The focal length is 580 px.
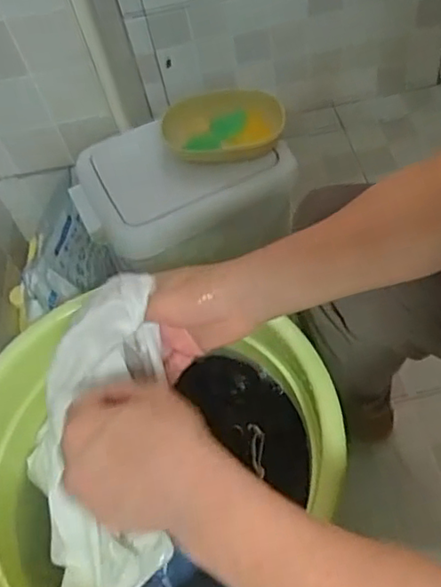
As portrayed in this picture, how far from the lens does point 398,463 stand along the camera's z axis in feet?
2.745

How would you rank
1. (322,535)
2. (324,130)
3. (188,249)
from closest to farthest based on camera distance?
(322,535) → (188,249) → (324,130)

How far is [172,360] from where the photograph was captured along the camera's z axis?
1.635 feet

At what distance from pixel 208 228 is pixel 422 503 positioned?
1.616ft

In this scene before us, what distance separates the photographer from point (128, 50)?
1029mm

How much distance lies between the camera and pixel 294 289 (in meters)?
0.433

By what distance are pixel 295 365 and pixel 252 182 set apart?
226 mm

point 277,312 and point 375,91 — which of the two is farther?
point 375,91

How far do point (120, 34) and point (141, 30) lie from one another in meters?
0.040

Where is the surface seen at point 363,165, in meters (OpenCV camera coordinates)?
(0.302, -0.272, 1.173)

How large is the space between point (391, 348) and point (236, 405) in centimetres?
18.2

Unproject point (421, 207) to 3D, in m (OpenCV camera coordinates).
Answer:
(0.138, -0.060, 0.381)

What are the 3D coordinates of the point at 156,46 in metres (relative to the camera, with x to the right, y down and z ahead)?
(-0.118, -0.466, 1.049)

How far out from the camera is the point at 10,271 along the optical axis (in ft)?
2.703

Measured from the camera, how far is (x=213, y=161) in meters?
0.686

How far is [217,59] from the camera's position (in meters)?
1.093

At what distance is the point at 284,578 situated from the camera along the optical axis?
0.279 m

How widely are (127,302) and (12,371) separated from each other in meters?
0.248

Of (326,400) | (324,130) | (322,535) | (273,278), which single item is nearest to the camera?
(322,535)

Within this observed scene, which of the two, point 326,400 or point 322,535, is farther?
point 326,400

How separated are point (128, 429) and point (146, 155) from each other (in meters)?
0.435

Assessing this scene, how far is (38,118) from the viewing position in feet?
2.437

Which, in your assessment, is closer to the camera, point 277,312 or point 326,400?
point 277,312
